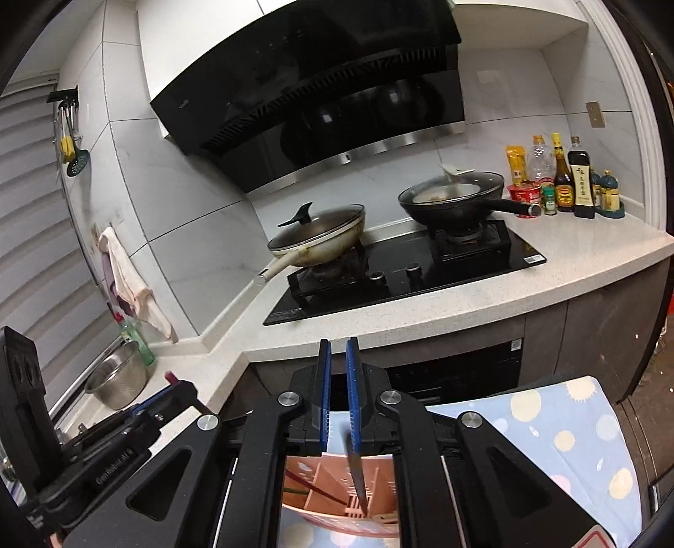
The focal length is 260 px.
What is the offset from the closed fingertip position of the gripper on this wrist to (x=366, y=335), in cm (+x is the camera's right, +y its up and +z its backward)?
(5.5, -6.9, -39.1)

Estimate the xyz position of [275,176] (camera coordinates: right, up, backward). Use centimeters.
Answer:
(-24.2, 40.8, -91.5)

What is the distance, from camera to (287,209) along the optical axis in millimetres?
1051

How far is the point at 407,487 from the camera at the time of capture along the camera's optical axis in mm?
43

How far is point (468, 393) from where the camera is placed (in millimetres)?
572

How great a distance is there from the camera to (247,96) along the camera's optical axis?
548 mm

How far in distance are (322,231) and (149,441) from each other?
635mm

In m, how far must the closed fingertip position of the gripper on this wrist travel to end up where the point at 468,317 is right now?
0.411

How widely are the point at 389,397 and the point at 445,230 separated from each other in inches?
27.31

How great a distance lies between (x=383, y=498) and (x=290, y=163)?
96.7 cm

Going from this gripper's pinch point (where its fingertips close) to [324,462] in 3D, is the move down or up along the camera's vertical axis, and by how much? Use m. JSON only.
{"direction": "down", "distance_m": 0.148}

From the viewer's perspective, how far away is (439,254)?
676mm

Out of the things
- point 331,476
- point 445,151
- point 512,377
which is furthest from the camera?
point 445,151

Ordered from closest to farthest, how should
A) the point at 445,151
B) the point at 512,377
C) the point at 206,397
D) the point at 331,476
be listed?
the point at 331,476
the point at 206,397
the point at 512,377
the point at 445,151

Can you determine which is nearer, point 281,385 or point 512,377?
point 512,377

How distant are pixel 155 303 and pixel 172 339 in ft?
0.424

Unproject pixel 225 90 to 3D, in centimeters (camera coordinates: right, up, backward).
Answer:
(-31.3, 53.3, -52.4)

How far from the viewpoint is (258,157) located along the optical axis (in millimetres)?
831

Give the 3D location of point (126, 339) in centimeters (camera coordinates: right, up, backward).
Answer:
(-76.0, -20.1, -68.7)

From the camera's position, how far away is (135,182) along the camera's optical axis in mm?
509

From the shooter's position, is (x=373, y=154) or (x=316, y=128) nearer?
(x=316, y=128)

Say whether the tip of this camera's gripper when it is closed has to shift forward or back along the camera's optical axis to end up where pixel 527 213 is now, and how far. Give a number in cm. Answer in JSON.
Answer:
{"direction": "forward", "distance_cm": 21.9}

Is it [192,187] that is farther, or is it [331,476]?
[192,187]

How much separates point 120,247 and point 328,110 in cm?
75.6

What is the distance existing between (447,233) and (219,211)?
768mm

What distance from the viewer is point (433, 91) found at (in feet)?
2.004

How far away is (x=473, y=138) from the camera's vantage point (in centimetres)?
76.9
